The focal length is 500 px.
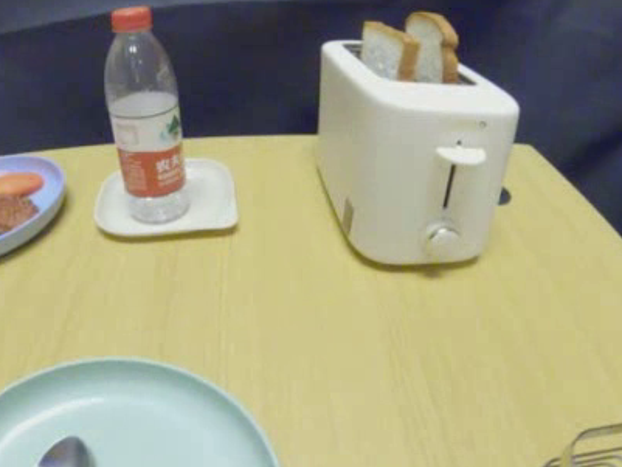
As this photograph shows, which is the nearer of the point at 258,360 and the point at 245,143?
the point at 258,360

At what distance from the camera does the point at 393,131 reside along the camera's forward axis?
13.77 inches

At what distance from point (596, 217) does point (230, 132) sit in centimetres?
51.9

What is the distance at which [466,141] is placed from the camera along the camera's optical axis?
1.144 ft

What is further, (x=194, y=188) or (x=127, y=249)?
(x=194, y=188)

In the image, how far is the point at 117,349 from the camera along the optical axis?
1.080ft

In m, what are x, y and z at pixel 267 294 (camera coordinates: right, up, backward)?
(-0.034, -0.055, -0.392)

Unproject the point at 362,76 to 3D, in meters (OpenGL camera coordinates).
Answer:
(0.045, 0.143, -0.379)

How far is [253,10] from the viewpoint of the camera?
0.628 m

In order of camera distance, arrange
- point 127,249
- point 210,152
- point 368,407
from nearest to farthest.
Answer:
1. point 368,407
2. point 127,249
3. point 210,152

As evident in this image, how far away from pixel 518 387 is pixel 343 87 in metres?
0.304

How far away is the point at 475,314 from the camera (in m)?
0.385

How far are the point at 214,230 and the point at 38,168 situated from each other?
0.249 m

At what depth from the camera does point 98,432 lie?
0.855 ft

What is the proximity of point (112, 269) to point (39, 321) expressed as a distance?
8.5 centimetres

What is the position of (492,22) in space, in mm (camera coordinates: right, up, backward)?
(296, 383, -675)

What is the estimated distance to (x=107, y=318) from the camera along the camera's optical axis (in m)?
0.355

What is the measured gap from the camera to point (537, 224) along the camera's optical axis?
1.667ft

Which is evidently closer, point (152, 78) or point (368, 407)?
point (368, 407)

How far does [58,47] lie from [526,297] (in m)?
0.684

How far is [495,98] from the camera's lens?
35.1 centimetres

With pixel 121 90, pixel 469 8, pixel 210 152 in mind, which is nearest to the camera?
pixel 121 90

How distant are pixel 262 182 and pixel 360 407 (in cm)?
31.9
